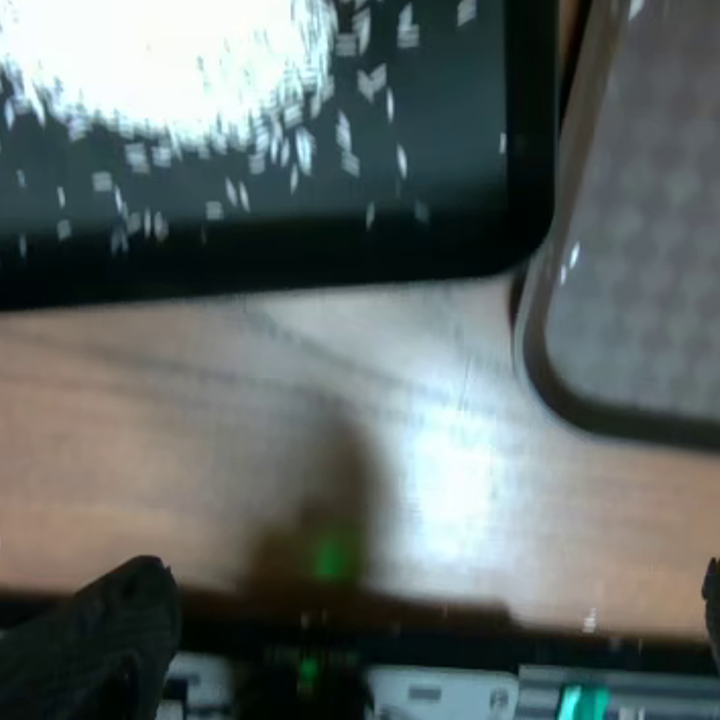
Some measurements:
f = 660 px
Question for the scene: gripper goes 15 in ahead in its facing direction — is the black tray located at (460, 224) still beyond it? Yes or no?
No
